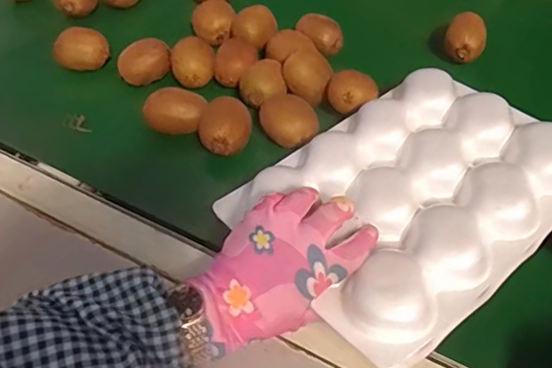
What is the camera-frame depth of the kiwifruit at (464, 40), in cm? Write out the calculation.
Opposite edges: (464, 11), (464, 63)
True size parallel to the image plane ≈ 6.3 cm
Size in pixels = 63 - 11 = 52 px
Focal length ≈ 520 px
Distance from the camera = focal length * true size / size in pixels = 520 * 6.3 / 52 = 63.0 cm
